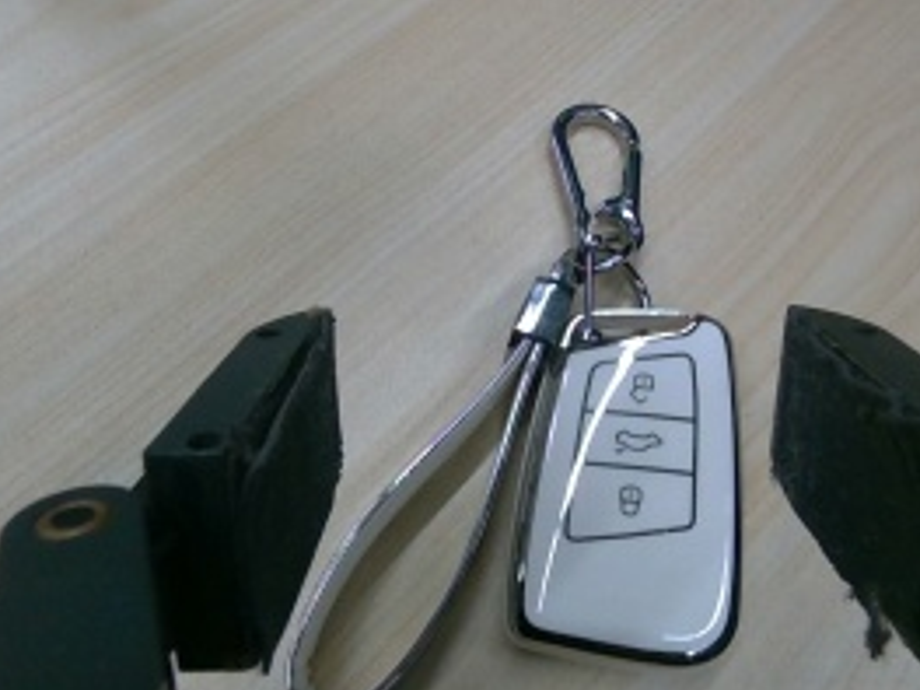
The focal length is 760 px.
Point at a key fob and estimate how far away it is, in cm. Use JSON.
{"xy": [627, 530], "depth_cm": 13.3}
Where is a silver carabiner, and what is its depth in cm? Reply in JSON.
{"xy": [610, 225], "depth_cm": 17.5}
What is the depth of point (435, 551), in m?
0.14
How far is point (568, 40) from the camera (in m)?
0.20
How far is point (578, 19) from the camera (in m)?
0.21
